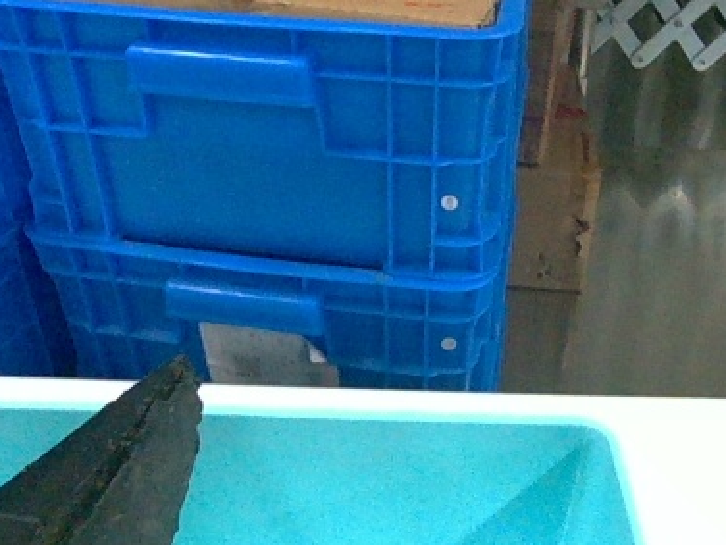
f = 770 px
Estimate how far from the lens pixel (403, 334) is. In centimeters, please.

50.9 cm.

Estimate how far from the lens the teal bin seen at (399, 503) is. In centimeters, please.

33.2 cm.

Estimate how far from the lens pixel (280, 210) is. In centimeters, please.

48.2 cm.

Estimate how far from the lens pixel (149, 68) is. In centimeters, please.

42.8 cm.

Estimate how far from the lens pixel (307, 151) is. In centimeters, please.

45.2 cm.

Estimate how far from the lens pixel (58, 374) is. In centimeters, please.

61.3 cm.

